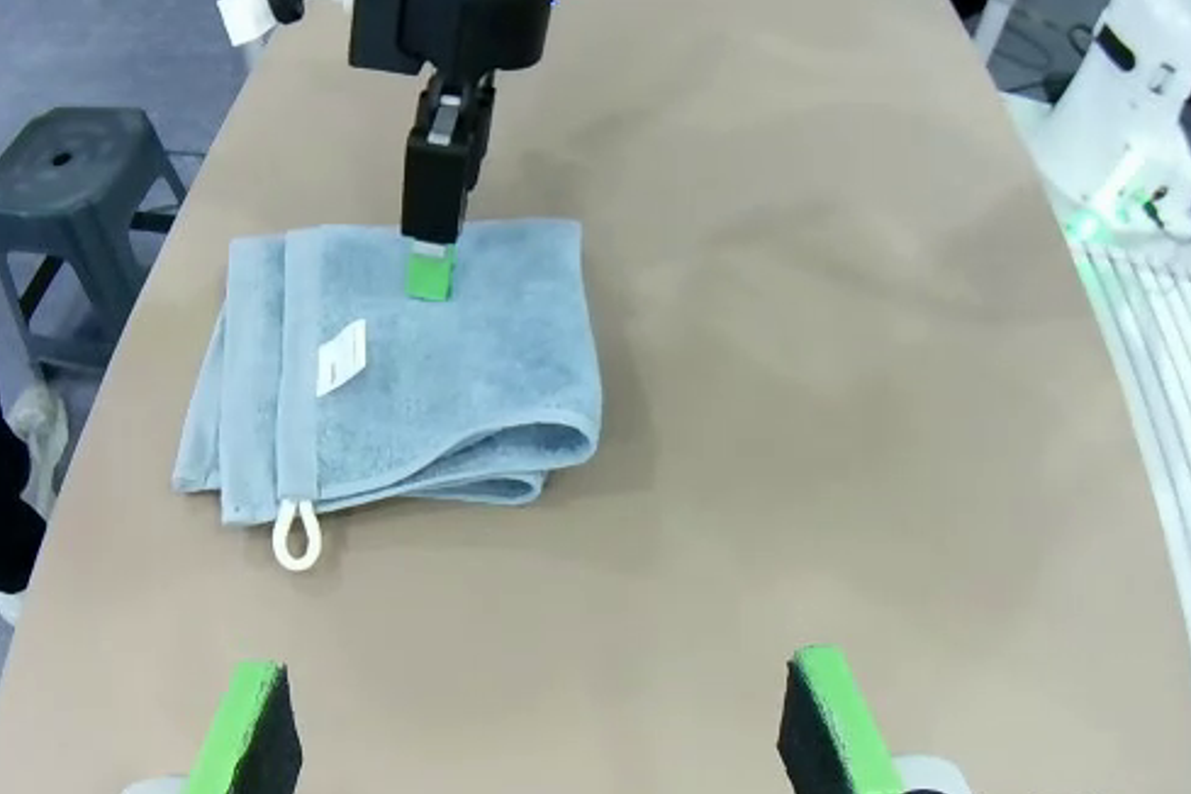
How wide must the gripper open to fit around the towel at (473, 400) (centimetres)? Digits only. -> 20.6
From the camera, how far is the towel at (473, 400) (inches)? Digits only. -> 16.8
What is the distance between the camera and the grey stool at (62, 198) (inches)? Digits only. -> 46.1
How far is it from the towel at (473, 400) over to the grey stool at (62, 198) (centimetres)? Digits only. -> 107.1
